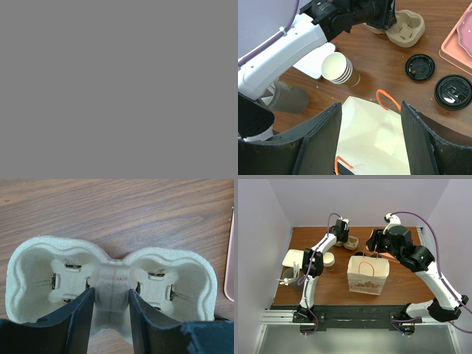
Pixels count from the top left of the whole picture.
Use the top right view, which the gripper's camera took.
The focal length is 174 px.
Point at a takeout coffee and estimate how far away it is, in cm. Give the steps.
Location: (454, 92)
Endpoints: (454, 74), (454, 110)
Size in pixels = 110 - 74 = 36 px
Real size ≈ 8.5 cm
Distance from the camera = focal length × real size / size in pixels = 174 × 8.5 / 36 = 41.1 cm
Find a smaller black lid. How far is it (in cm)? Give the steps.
Location: (420, 67)
Endpoints: (404, 67), (435, 67)
Size in pixels = 435 - 404 = 31 px
Real size ≈ 9.0 cm
Distance from the camera = focal length × real size / size in pixels = 174 × 9.0 / 31 = 50.5 cm
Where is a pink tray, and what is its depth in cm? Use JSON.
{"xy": [452, 58], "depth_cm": 50.0}
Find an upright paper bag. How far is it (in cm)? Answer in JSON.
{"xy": [373, 139], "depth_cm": 54.3}
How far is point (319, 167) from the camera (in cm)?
9.0
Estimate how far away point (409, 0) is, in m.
0.635
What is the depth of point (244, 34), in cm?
63.6
